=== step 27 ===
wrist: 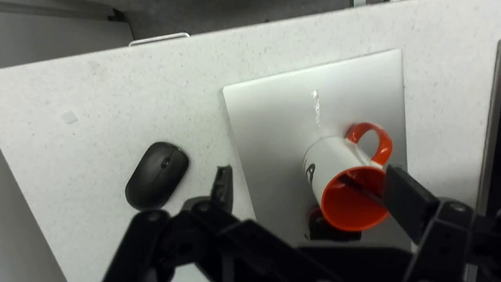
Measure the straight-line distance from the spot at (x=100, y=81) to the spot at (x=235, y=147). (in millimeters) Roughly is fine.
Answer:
200
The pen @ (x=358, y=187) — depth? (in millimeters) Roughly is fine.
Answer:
342
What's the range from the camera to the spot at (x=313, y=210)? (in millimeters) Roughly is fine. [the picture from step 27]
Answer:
418
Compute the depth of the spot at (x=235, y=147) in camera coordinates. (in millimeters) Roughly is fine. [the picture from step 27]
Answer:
413
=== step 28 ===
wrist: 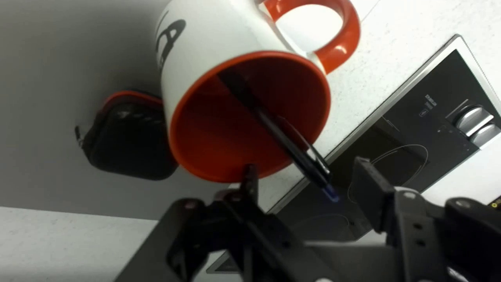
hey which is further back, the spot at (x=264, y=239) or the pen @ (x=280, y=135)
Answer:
pen @ (x=280, y=135)
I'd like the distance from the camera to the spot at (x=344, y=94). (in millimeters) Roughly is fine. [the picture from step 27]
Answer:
374
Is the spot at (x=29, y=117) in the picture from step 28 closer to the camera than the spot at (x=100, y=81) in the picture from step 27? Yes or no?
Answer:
Yes.
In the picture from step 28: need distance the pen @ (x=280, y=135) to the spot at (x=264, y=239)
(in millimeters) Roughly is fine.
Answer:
66
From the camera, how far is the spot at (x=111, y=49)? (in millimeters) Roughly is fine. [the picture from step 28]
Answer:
192
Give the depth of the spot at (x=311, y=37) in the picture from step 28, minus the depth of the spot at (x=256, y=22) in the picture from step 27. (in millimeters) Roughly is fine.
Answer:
-981
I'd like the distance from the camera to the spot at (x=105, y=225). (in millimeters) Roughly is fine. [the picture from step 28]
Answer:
338
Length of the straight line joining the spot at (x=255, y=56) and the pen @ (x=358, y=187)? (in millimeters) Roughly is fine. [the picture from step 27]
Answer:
206
